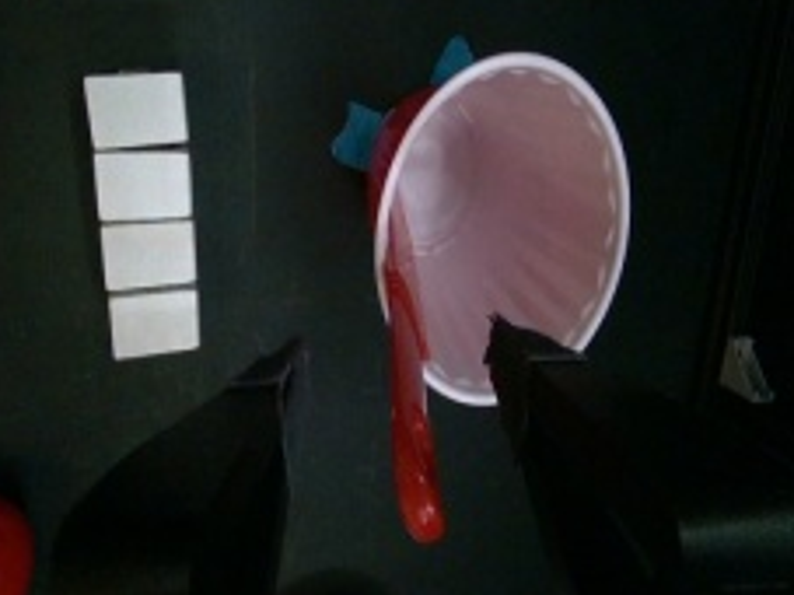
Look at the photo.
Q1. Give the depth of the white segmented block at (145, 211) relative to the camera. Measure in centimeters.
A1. Around 23.2 centimeters.

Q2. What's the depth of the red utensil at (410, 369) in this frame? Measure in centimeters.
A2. Around 15.0 centimeters.

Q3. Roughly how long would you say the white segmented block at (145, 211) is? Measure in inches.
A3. Looks like 1.4 inches.

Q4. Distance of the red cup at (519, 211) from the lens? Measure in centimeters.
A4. About 28.2 centimeters from the camera.

